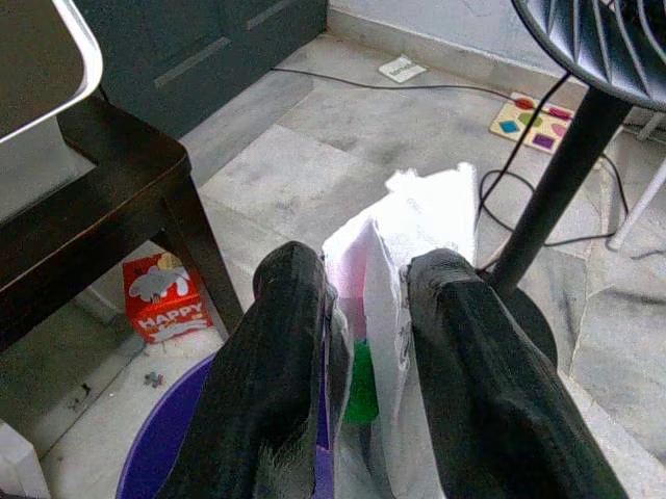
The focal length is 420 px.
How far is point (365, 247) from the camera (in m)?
0.105
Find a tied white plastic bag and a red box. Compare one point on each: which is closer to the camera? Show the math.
Tied white plastic bag: pixel (427, 213), depth ≈ 11.4 cm
Red box: pixel (164, 309), depth ≈ 68.4 cm
Comparison: 11.4 < 68.4
Closer: tied white plastic bag
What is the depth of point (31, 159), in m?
0.351
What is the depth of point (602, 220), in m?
0.877
